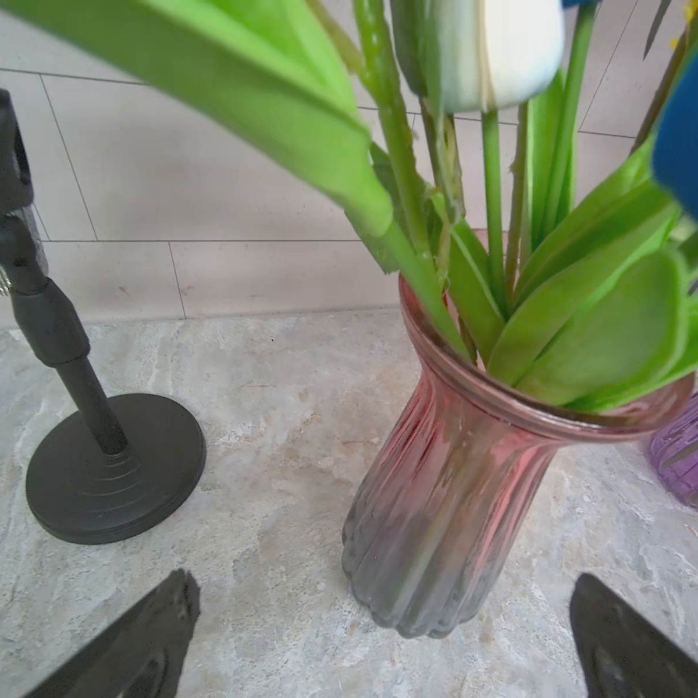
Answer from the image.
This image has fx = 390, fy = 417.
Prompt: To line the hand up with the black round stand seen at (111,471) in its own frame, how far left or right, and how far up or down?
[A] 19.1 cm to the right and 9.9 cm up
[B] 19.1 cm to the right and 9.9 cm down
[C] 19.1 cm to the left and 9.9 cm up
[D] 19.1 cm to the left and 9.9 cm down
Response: D

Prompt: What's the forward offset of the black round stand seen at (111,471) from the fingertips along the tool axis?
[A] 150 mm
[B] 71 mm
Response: A

